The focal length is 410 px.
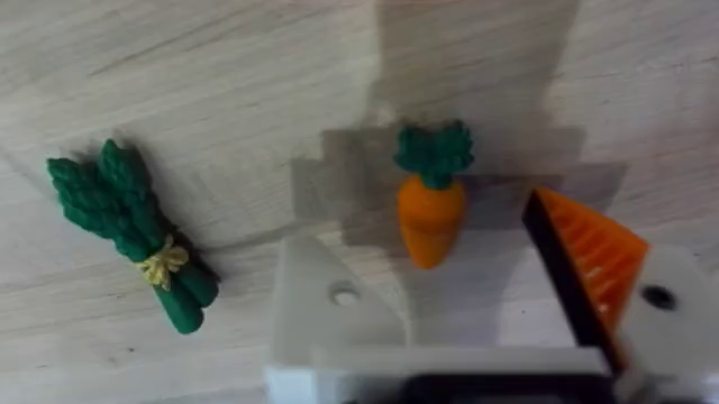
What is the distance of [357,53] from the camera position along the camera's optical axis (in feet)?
0.52

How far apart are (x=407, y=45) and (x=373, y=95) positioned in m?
0.02

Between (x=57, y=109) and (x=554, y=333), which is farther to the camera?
(x=554, y=333)

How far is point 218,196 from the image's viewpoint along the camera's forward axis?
19.2 cm

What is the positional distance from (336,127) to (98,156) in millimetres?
106

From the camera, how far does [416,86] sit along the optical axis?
0.547ft

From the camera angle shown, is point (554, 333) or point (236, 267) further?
point (554, 333)

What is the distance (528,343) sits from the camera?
0.25m

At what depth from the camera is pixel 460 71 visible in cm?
16.4

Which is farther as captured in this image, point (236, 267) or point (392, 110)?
point (236, 267)

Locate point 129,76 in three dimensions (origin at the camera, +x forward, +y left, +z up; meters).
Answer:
(0.163, 0.090, 0.052)

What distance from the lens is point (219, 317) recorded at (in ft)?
0.77

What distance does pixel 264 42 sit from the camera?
0.516 ft

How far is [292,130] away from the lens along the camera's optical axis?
17.6 centimetres

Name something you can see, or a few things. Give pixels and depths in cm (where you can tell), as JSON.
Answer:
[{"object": "orange ribbed fin", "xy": [590, 267]}, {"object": "small orange carrot", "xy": [430, 207], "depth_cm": 16.6}, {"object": "holder", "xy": [335, 302]}]

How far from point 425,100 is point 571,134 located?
0.07m

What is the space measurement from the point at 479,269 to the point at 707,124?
0.12 m

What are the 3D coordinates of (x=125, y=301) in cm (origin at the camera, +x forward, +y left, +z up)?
(22.5, 12.7, -5.2)
